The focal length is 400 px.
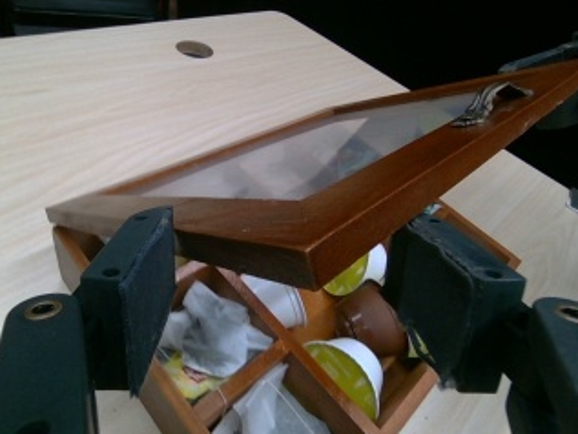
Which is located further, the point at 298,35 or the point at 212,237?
the point at 298,35

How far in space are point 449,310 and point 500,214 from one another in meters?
0.413

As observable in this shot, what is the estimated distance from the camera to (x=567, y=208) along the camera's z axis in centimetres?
48.9

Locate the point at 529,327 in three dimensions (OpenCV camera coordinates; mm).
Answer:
(37, 17, 65)

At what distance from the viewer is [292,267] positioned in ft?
0.246

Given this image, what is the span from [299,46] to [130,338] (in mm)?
616

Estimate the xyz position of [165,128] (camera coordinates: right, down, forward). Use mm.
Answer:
(-122, -87, 378)

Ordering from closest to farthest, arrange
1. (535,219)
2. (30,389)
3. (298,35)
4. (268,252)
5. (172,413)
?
(30,389), (268,252), (172,413), (535,219), (298,35)

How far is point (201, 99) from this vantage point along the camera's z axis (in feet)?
1.421

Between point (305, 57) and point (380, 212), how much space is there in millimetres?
558

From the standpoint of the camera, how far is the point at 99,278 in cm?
6.5

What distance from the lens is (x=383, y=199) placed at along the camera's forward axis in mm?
84

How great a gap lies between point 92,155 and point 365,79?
1.355 feet

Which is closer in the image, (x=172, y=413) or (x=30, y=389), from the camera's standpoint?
(x=30, y=389)

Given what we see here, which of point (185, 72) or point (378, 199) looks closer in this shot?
point (378, 199)

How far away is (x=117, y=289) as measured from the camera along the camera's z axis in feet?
0.211

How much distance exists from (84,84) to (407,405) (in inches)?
15.84

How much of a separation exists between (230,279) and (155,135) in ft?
0.685

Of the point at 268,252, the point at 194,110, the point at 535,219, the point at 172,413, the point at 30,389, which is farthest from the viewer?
the point at 535,219

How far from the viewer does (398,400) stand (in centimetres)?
21.0

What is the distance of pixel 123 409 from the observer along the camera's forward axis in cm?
20.3

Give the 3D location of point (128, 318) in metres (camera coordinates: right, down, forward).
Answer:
(-0.028, 0.018, 0.066)

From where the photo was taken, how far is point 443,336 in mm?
76
